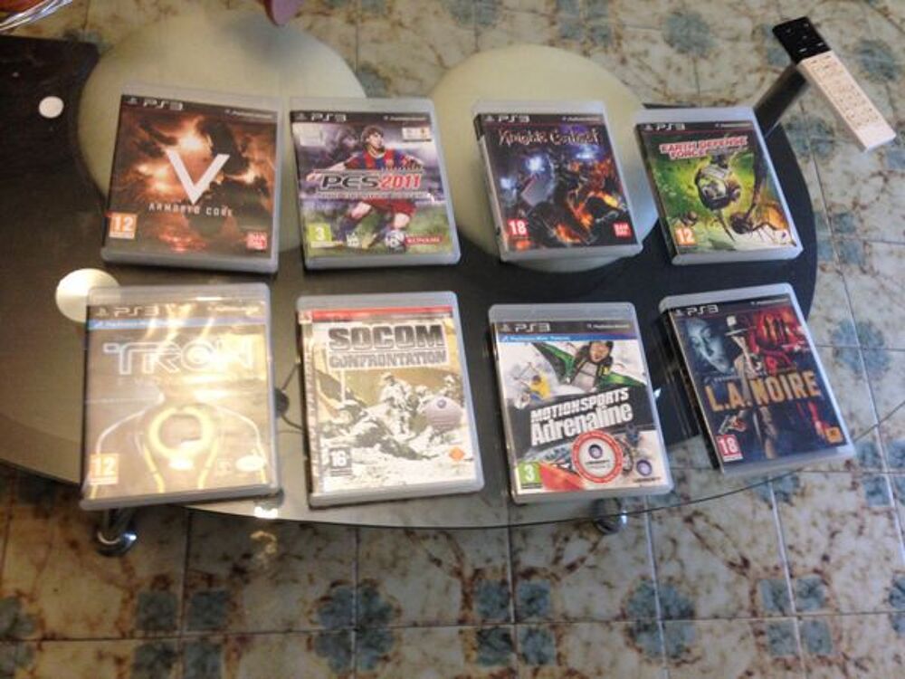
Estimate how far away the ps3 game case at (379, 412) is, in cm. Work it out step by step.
Edge pixels: (389, 293), (389, 500)
Physical span ≈ 16.9 cm
Span in pixels = 500 - 293 = 207 px
Focal length ≈ 860 px
Distance = focal length · physical span / span in pixels = 860 · 16.9 / 207 = 70.2 cm
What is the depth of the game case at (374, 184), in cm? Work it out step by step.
Edge pixels: (296, 184), (447, 184)
Physical span ≈ 13.7 cm
Span in pixels = 447 - 296 = 151 px
Distance = focal length · physical span / span in pixels = 860 · 13.7 / 151 = 78.0 cm
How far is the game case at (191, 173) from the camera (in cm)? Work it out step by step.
Edge pixels: (191, 99), (191, 268)
Physical span ≈ 14.6 cm
Span in pixels = 268 - 99 = 169 px
Distance = focal length · physical span / span in pixels = 860 · 14.6 / 169 = 74.3 cm
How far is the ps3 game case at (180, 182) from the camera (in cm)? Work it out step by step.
Edge pixels: (183, 93), (183, 267)
Physical span ≈ 15.0 cm
Span in pixels = 267 - 93 = 174 px
Distance = focal length · physical span / span in pixels = 860 · 15.0 / 174 = 74.1 cm
